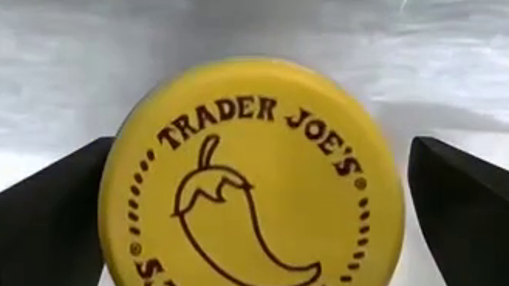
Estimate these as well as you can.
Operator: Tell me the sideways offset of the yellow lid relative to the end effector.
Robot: 0.006 m left
